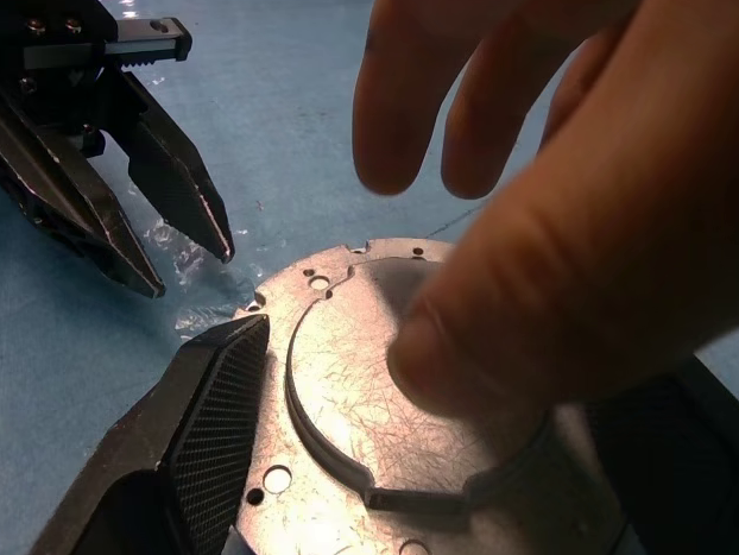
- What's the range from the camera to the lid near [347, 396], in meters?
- Estimated at 0.091m.
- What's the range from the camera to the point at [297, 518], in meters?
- Estimated at 0.079m.
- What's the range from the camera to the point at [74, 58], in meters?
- Estimated at 0.140m.
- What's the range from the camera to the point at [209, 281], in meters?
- Estimated at 0.164m.
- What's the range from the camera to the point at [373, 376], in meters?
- Estimated at 0.093m.
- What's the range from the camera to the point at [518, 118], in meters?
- Estimated at 0.112m.
